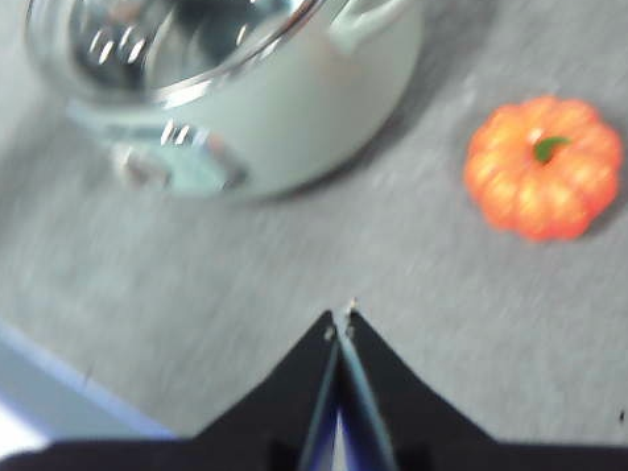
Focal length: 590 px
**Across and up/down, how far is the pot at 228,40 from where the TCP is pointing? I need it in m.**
Left by 0.092 metres / up by 0.025 metres

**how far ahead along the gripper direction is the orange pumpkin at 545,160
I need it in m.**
0.192 metres

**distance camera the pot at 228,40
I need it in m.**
0.498 metres

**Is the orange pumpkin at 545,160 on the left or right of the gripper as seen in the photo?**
Right

